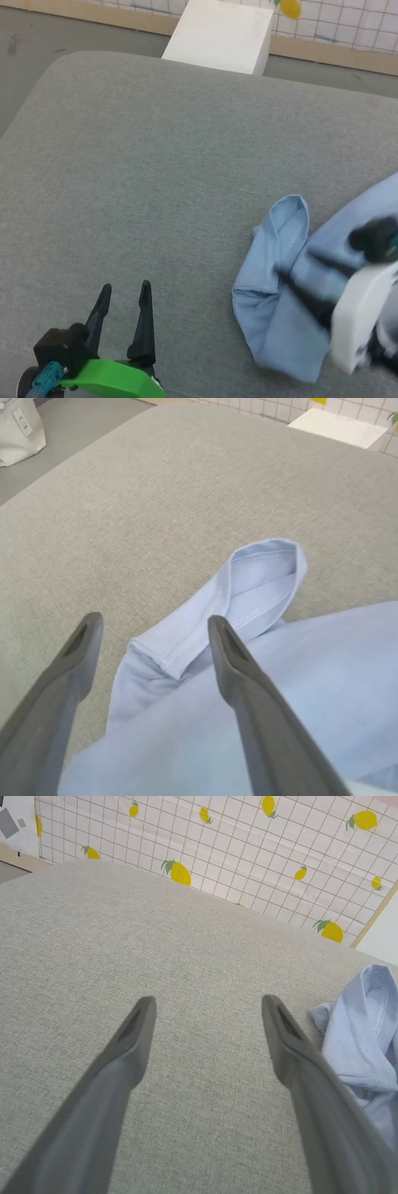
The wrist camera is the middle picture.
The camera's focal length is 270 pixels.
The camera sees the white bag seen at <4, 427> at a depth of 1028 millimeters.
Relative to the camera, pixel <355, 500> sits at a depth of 303 millimeters.
By my estimate, pixel <16, 458> is 1156 millimeters from the camera.
Of pixel <382, 555> and pixel <231, 468>, nearest the camera position is pixel <382, 555>.
Pixel <160, 452> is farther from the camera than pixel <245, 491> by 71 millimeters.
